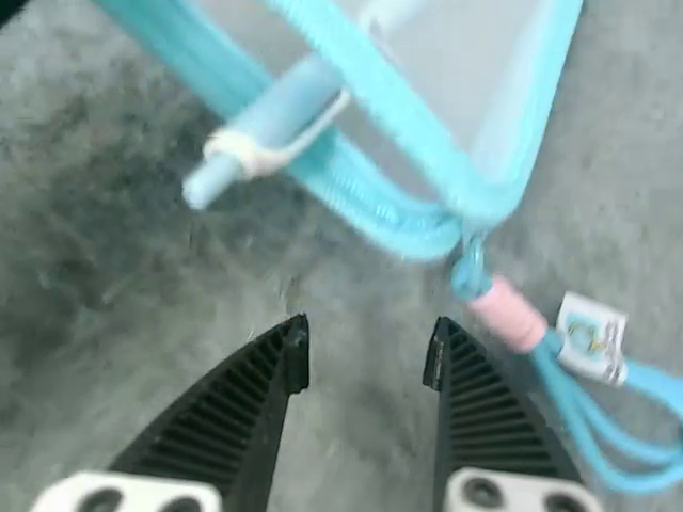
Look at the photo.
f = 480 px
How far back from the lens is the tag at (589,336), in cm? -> 19.6 cm
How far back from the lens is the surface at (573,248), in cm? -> 20.2 cm
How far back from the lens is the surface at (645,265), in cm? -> 20.7 cm
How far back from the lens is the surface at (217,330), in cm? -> 16.9 cm
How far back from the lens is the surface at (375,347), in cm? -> 17.8 cm
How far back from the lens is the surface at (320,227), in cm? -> 18.1 cm
